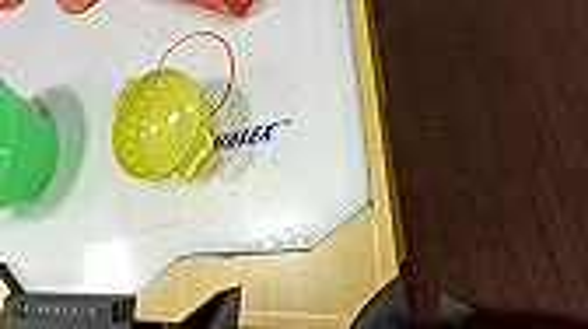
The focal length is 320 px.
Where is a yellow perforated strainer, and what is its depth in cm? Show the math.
Position in the image: (162, 124)
Edge pixels: (162, 68), (162, 176)
Size in pixels = 176 - 68 = 108 px
Real size ≈ 11.7 cm
Distance = focal length * real size / size in pixels = 320 * 11.7 / 108 = 34.7 cm
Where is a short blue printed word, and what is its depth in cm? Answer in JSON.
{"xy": [253, 134], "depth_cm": 33.1}
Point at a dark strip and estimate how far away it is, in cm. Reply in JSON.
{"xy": [54, 309], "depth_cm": 36.8}
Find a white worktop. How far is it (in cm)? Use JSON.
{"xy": [288, 78], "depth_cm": 32.6}
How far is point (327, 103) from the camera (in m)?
0.302
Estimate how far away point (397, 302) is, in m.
0.229
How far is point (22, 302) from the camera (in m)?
0.393
